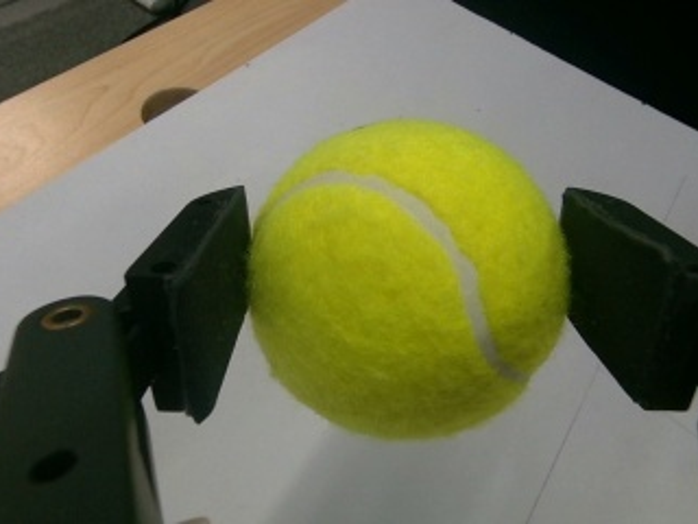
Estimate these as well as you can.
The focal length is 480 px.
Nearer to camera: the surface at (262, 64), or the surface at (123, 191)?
The surface at (123, 191) sits closer.
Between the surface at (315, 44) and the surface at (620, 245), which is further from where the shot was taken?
That would be the surface at (315, 44).
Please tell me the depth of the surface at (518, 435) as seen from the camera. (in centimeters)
22.1 cm, roughly.
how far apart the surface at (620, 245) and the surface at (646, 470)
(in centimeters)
~19.4 cm
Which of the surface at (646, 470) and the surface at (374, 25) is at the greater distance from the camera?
I'd go with the surface at (374, 25).
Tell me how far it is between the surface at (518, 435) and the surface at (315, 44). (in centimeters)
About 31.0 cm.
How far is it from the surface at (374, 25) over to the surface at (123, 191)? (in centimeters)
Looks like 24.8 cm.
